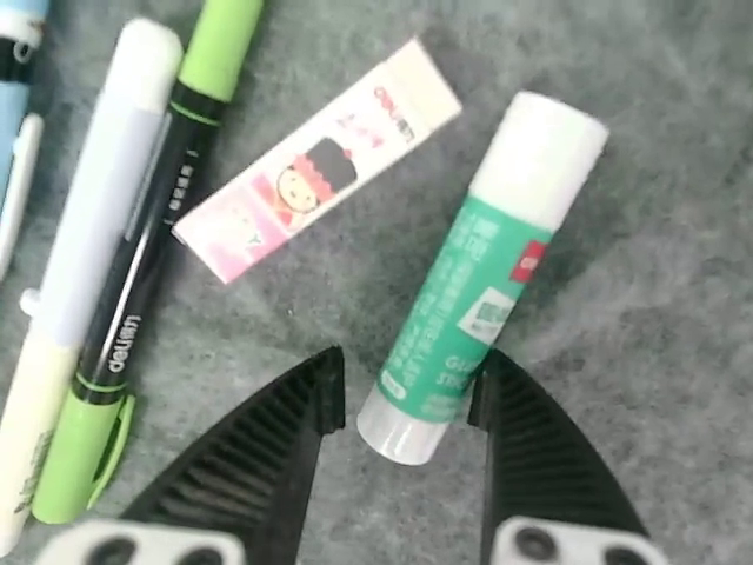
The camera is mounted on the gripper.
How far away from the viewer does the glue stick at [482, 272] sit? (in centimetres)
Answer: The glue stick at [482, 272] sits about 10.5cm away.
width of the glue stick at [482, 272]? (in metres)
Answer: Something like 0.019m.
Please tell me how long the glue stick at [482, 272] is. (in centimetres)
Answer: close to 8.1cm
